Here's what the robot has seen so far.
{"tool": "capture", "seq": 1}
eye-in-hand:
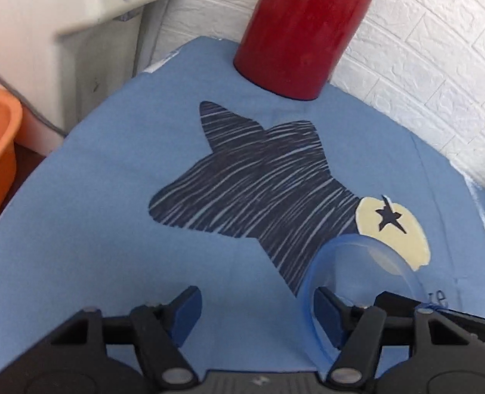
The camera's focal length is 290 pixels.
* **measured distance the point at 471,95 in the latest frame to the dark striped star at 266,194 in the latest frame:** 0.45 meters
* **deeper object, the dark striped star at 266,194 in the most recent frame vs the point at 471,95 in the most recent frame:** the point at 471,95 in the most recent frame
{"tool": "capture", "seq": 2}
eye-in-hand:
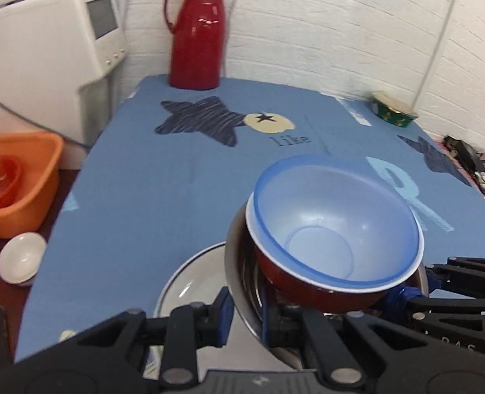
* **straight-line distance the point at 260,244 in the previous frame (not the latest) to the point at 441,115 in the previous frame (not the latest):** 0.46 meters
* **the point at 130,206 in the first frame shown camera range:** 0.19 meters
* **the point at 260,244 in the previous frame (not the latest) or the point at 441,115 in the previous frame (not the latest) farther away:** the point at 441,115 in the previous frame (not the latest)
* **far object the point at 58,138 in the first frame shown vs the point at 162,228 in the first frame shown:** the point at 58,138 in the first frame shown
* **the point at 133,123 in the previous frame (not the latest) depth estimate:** 0.24 meters
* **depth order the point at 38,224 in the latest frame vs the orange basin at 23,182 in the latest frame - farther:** the orange basin at 23,182 in the latest frame
